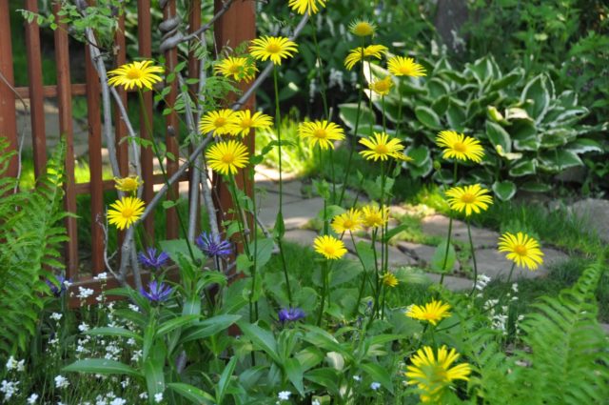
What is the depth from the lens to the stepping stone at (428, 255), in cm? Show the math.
Edge pixels: (398, 248), (454, 249)
True size parallel to the image plane ~ 27.1 cm
Size in pixels = sqrt((454 - 398)**2 + (249 - 248)**2) = 56 px
Focal length ~ 950 px
Depth = focal length * true size / size in pixels = 950 * 27.1 / 56 = 459.7 cm
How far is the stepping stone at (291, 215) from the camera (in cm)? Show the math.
Edge pixels: (258, 216), (322, 209)
True size parallel to the image plane ~ 34.4 cm
Size in pixels = sqrt((322 - 258)**2 + (216 - 209)**2) = 64 px
Depth = focal length * true size / size in pixels = 950 * 34.4 / 64 = 510.6 cm
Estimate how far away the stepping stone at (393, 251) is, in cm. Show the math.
Edge pixels: (344, 243), (417, 263)
True size parallel to the image plane ~ 35.4 cm
Size in pixels = sqrt((417 - 344)**2 + (263 - 243)**2) = 76 px
Depth = focal length * true size / size in pixels = 950 * 35.4 / 76 = 442.5 cm
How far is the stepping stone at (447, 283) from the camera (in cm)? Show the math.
Edge pixels: (428, 279), (473, 286)
True size parallel to the image plane ~ 19.9 cm
Size in pixels = sqrt((473 - 428)**2 + (286 - 279)**2) = 46 px
Depth = focal length * true size / size in pixels = 950 * 19.9 / 46 = 411.0 cm
